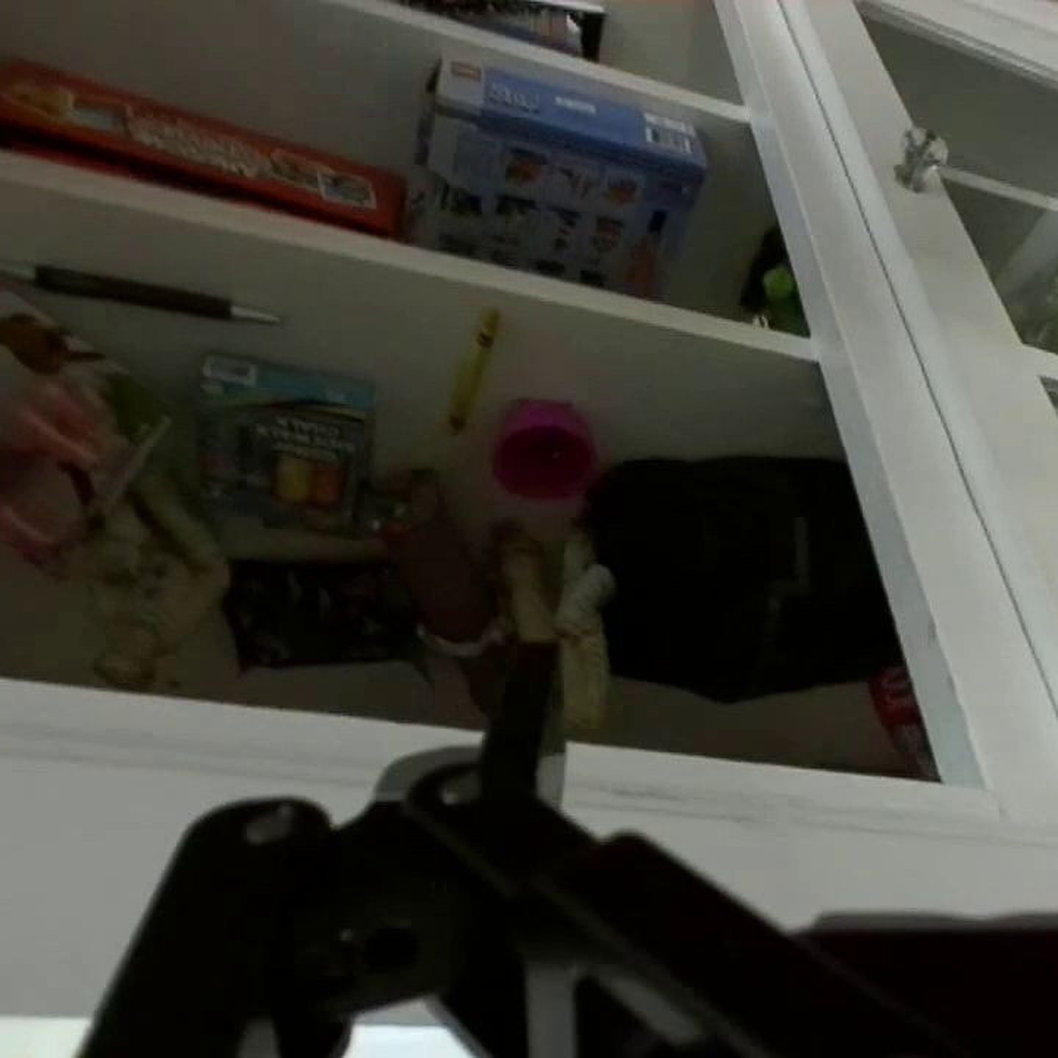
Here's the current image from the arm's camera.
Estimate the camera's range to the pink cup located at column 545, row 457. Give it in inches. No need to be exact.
25 inches

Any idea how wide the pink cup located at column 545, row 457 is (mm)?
59 millimetres

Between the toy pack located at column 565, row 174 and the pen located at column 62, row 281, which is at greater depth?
The toy pack

